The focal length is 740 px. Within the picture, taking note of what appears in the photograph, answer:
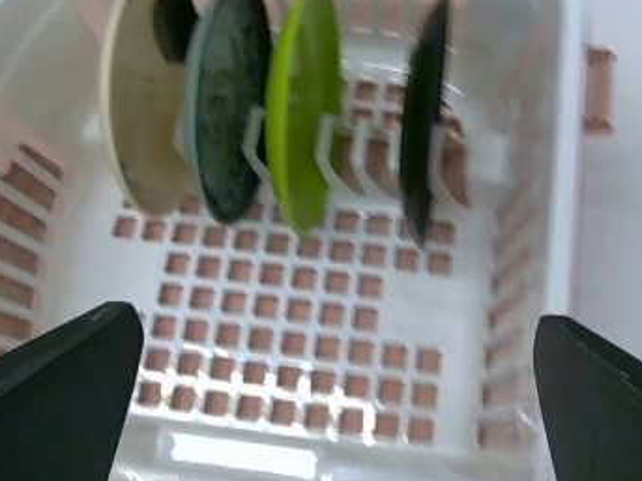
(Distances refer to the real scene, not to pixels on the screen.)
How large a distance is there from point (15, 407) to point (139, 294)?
0.403 m

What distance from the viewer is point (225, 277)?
0.494m

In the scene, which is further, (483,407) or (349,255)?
(349,255)

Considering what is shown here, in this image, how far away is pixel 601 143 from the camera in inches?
20.16

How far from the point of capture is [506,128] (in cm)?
46.7

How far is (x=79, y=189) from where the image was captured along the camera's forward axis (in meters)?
0.507

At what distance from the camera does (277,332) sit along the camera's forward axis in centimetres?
47.9

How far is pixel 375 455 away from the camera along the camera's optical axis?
1.469 feet

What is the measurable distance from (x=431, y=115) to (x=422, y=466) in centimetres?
19.7

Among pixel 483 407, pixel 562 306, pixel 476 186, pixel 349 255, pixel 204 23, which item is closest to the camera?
pixel 562 306

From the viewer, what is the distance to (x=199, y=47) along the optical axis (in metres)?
0.381

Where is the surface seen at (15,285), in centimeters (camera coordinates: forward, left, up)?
(45.4, 18.4, -2.7)

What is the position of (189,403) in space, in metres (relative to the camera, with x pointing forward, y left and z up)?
(0.472, 0.083, -0.103)

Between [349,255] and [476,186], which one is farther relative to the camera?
[349,255]

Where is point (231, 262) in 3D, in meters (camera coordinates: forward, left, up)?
(0.499, 0.060, -0.015)

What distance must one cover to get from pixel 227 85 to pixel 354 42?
0.398 ft

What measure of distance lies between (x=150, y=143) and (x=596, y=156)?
0.993 feet

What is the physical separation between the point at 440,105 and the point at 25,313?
0.281 meters

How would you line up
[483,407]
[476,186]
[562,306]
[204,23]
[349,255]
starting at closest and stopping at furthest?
1. [562,306]
2. [204,23]
3. [483,407]
4. [476,186]
5. [349,255]

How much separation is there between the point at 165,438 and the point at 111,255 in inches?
5.22

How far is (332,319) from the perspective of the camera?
18.93 inches

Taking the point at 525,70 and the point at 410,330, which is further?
the point at 410,330

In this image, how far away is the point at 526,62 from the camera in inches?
16.95
